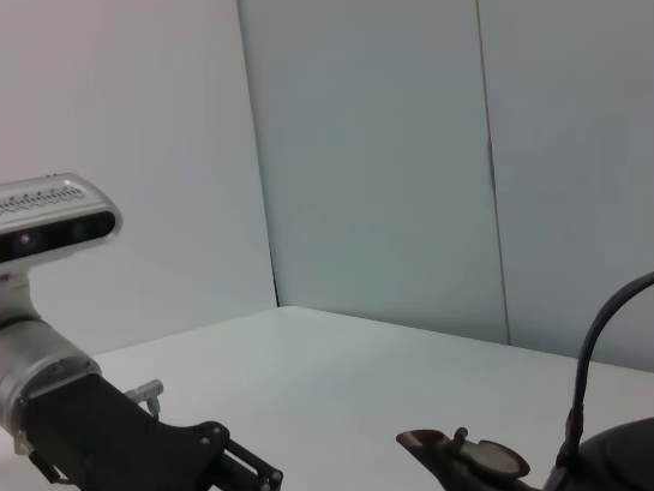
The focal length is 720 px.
Measured from the camera, pixel (299,246) is 97.9cm away.
Of pixel (425,436) and pixel (142,49), the one sitting further away is pixel (142,49).
From the lens, pixel (501,306) is about 74.2cm away.
The camera is separated from pixel (162,279) by 91.8cm.
